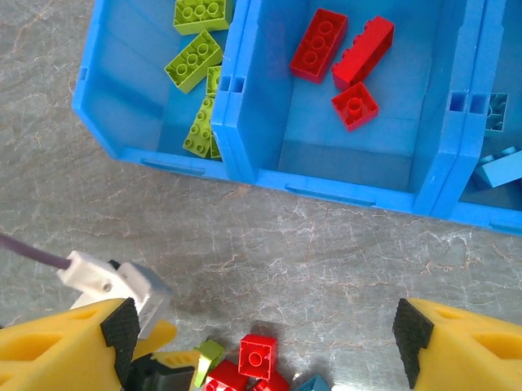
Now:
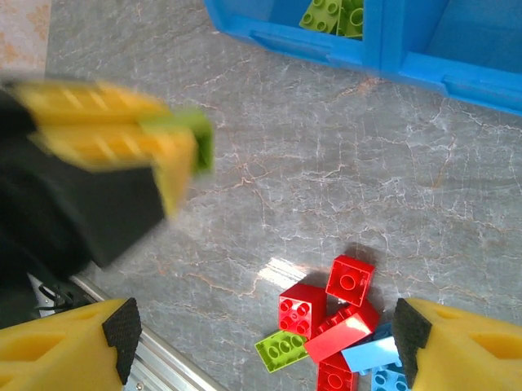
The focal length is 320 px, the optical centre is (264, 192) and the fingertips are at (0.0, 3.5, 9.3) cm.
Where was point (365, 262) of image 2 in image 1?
[268, 337]
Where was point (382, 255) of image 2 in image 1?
[280, 327]
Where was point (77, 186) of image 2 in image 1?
out of view
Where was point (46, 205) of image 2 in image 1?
out of view
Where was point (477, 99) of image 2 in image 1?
[315, 195]
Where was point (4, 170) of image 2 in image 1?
out of view
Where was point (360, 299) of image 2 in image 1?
[267, 372]
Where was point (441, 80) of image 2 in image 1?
[285, 187]
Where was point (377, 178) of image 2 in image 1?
[264, 262]
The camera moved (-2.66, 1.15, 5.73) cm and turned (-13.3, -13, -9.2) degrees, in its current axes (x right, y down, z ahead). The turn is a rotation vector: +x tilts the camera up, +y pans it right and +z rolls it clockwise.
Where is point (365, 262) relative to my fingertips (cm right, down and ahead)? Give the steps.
Same point in image 1: (268, 337)
Lens distortion: small
Corrected for the turn = (268, 337) rotated by (13.3, 13, 9.2) degrees = (322, 261)
Parallax in x = 322 - 365 = -43 px
Pixels from centre = 322 - 264 = 58 px
Depth = (focal length * move right - pixels from centre * move ahead) / parallax = (320 * (-2.66) - 58 * 5.73) / (-43) = (-851.2 - 332.34) / (-43) = -1183.54 / (-43) = 27.5 cm
Right of the camera = (x - centre x) * depth / focal length = (365 - 264) * 27.5 / 320 = 8.7 cm
Down from the camera = (y - centre y) * depth / focal length = (262 - 192) * 27.5 / 320 = 6.0 cm
Offset = (right, down, depth) - fingertips = (8.7, 6.0, 27.5) - (0.0, 3.5, 9.3) = (8.7, 2.5, 18.2) cm
Would closing now pinch that exact spot? no
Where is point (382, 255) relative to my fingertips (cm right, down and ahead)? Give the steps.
Same point in image 1: (280, 327)
Lens distortion: small
Corrected for the turn = (280, 327) rotated by (13.3, 13, 9.2) degrees = (336, 255)
Parallax in x = 336 - 382 = -46 px
Pixels from centre = 336 - 264 = 72 px
Depth = (focal length * move right - pixels from centre * move ahead) / parallax = (320 * (-2.66) - 72 * 5.73) / (-46) = (-851.2 - 412.56) / (-46) = -1263.76 / (-46) = 27.5 cm
Right of the camera = (x - centre x) * depth / focal length = (382 - 264) * 27.5 / 320 = 10.1 cm
Down from the camera = (y - centre y) * depth / focal length = (255 - 192) * 27.5 / 320 = 5.4 cm
Offset = (right, down, depth) - fingertips = (10.1, 5.4, 27.5) - (0.0, 3.5, 9.3) = (10.1, 1.9, 18.2) cm
Would closing now pinch that exact spot? no
